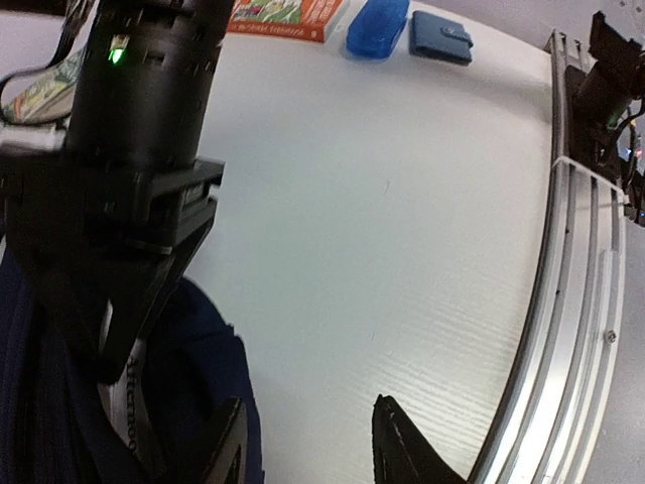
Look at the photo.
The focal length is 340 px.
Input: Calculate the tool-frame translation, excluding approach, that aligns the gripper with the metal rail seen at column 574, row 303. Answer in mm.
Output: right 214 mm and down 59 mm
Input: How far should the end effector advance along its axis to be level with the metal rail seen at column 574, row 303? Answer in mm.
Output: 116 mm
